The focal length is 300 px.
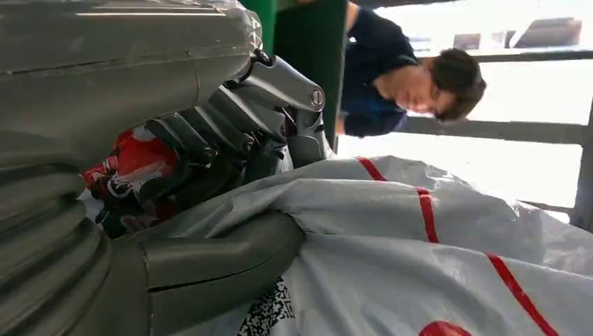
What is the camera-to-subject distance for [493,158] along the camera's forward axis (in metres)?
1.916

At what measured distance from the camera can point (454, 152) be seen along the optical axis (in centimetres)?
200.7

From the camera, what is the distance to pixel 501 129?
6.182ft

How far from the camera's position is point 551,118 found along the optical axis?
1768mm
